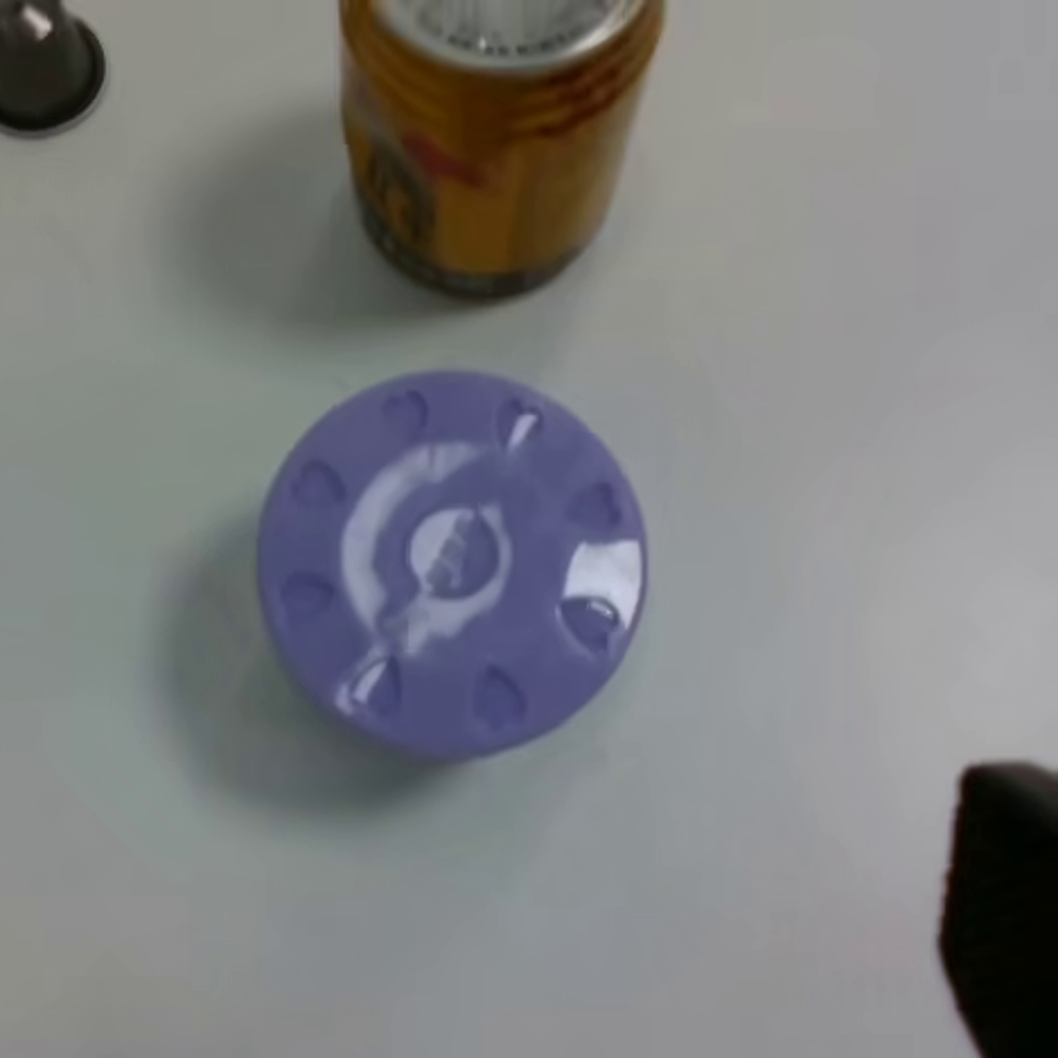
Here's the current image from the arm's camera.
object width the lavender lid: 3.0 inches
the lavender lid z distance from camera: 10.3 inches
